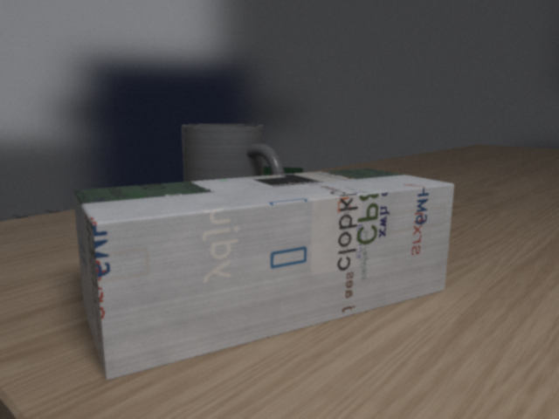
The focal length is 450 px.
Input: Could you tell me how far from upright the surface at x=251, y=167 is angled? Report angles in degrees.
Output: 0 degrees
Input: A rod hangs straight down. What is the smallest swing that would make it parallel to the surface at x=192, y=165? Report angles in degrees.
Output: 0 degrees
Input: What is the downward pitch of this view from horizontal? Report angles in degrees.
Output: 13 degrees
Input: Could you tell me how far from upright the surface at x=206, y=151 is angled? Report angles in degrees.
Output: 0 degrees
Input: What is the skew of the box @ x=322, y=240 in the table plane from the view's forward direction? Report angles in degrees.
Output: 61 degrees
